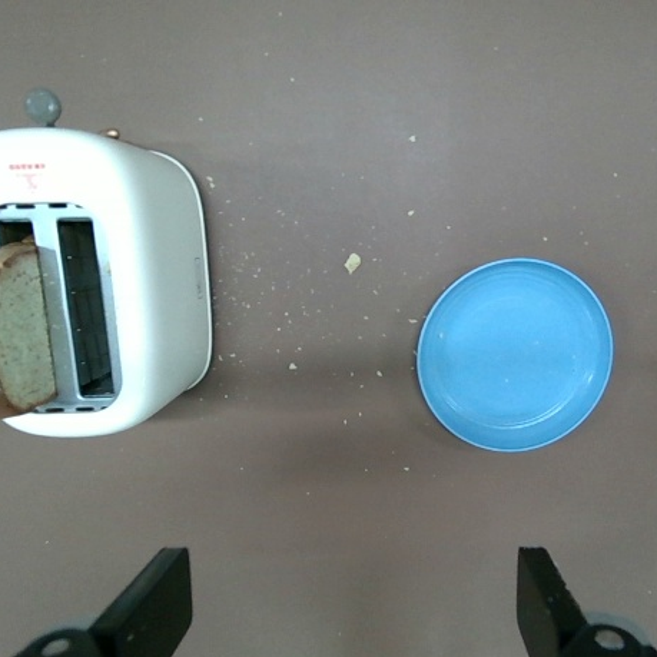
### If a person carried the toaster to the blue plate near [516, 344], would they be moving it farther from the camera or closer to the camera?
Farther

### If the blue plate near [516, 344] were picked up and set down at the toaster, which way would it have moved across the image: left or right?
Left

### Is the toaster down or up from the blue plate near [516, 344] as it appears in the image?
Up

